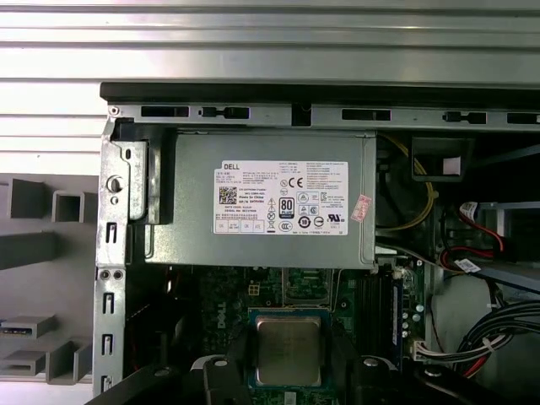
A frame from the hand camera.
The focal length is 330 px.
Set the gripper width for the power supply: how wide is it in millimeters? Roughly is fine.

approx. 76 millimetres

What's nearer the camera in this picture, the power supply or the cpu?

the cpu

